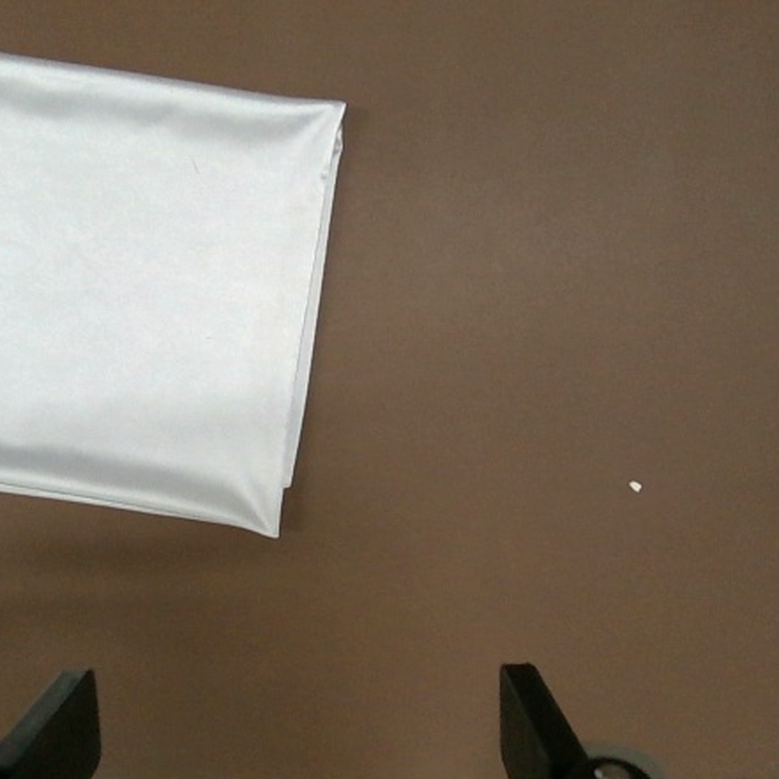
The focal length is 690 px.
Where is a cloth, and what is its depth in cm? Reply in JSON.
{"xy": [50, 265], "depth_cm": 55.4}
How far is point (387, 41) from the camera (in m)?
0.53
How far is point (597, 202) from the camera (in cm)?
54.4
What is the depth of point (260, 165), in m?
0.54
